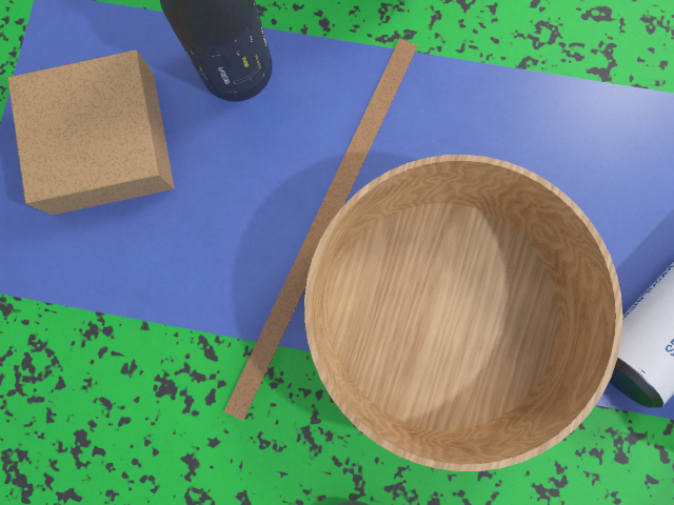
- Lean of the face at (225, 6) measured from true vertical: 26 degrees
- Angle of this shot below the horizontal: 81 degrees
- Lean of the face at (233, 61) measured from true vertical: 0 degrees
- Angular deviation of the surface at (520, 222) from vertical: 13 degrees
